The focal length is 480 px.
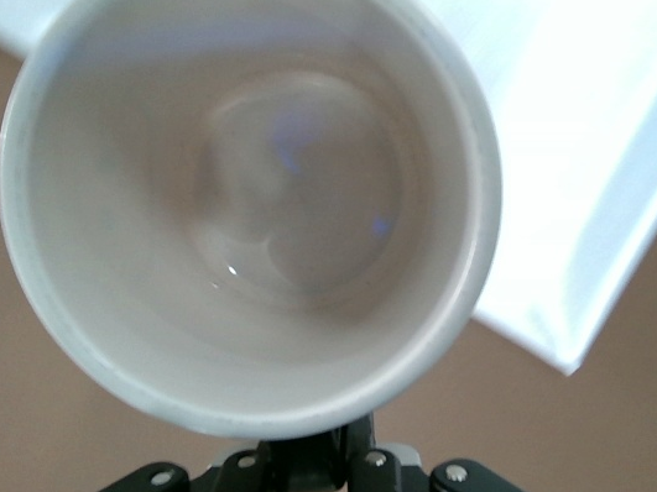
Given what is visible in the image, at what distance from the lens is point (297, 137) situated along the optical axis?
0.159 metres

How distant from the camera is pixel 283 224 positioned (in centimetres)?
16.3

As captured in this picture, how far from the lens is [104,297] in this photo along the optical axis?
0.108 metres

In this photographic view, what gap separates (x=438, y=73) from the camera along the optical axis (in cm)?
10.5

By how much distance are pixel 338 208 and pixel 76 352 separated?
92 mm

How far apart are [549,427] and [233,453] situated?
239 millimetres

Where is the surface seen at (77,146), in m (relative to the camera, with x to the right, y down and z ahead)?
(-0.057, -0.023, 0.112)

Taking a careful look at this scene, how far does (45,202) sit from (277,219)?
73 millimetres

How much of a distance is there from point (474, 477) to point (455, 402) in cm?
19.4

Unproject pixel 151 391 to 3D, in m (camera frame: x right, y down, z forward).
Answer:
(-0.033, 0.028, 0.092)

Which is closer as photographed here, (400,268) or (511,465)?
(400,268)

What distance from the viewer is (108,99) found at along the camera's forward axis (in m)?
0.117

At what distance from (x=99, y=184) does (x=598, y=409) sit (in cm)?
30.5

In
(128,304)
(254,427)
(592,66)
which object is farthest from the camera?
(592,66)

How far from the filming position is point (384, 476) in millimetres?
109

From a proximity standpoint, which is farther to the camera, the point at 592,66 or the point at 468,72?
the point at 592,66

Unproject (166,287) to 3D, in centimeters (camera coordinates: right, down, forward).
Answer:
(-4.4, 1.1, 13.1)

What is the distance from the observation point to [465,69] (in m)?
0.103

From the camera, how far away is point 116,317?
0.351ft

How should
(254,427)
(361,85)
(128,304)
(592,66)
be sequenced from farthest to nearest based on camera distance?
(592,66) → (361,85) → (128,304) → (254,427)

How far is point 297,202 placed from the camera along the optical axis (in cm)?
16.2

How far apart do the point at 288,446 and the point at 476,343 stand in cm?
19.2

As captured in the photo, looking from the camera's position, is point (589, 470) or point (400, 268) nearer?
point (400, 268)
